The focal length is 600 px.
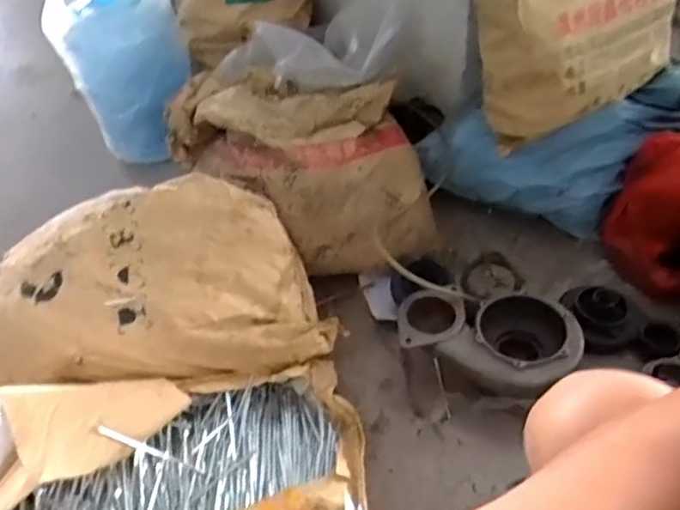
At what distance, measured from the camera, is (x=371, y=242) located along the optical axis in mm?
1081

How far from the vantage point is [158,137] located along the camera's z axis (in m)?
1.429

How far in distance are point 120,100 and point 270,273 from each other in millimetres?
677

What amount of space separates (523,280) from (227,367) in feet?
1.940

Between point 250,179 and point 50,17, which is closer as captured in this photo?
point 250,179

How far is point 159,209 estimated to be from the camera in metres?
0.964

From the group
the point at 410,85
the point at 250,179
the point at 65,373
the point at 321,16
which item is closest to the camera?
the point at 65,373

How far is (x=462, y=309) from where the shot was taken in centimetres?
95.8

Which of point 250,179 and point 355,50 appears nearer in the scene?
point 250,179

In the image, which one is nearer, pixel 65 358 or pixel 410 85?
pixel 65 358

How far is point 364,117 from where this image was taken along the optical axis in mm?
1113

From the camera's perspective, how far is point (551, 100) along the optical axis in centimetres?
103.4

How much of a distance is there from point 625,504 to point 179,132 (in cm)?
114.4

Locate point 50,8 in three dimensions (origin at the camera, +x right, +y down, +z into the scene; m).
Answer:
(-0.633, -0.539, 1.307)

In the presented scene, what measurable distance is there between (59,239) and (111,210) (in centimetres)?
9.9

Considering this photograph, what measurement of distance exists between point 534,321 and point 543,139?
0.351 meters

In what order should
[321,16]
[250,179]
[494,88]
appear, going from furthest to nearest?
[321,16] → [494,88] → [250,179]

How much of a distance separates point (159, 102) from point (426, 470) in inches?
38.72

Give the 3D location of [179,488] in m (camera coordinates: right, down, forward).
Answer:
(-0.232, 0.336, 0.864)

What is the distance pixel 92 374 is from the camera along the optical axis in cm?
91.0

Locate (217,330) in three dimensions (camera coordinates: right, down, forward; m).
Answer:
(-0.187, 0.115, 0.917)

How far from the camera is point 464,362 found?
912mm

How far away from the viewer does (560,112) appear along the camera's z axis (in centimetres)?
107.7
